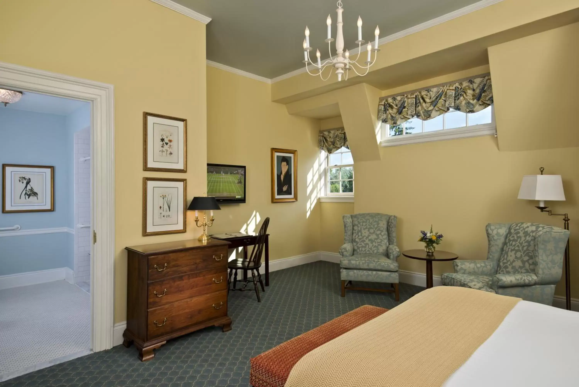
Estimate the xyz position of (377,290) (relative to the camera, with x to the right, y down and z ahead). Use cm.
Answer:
(111, 122, 424)

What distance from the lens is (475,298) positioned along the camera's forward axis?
7.32 feet

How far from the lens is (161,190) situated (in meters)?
3.33

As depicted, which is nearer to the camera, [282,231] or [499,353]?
[499,353]

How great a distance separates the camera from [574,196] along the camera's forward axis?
3.64 m

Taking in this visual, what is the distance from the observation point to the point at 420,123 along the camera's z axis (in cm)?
493

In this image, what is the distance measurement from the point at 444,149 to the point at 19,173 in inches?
242

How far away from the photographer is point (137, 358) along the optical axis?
9.04 feet

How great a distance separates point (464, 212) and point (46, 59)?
4768 millimetres

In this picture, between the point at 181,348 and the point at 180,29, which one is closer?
the point at 181,348

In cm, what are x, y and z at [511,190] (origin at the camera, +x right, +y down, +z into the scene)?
(266, -3, 403)

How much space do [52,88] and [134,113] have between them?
65cm

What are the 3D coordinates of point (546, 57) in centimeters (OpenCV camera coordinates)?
(261, -138, 341)

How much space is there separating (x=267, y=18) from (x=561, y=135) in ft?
11.3

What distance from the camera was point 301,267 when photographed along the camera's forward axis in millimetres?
5938

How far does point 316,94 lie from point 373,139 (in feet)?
3.86

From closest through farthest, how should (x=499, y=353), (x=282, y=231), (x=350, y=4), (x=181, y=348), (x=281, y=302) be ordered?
(x=499, y=353)
(x=181, y=348)
(x=350, y=4)
(x=281, y=302)
(x=282, y=231)

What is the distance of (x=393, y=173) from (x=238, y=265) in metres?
2.69

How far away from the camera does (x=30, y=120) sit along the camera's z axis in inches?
201

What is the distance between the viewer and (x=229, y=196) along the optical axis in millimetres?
5051

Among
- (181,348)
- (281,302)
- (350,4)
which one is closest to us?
(181,348)

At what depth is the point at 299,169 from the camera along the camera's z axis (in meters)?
6.20

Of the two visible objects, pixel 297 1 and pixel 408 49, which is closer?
pixel 297 1
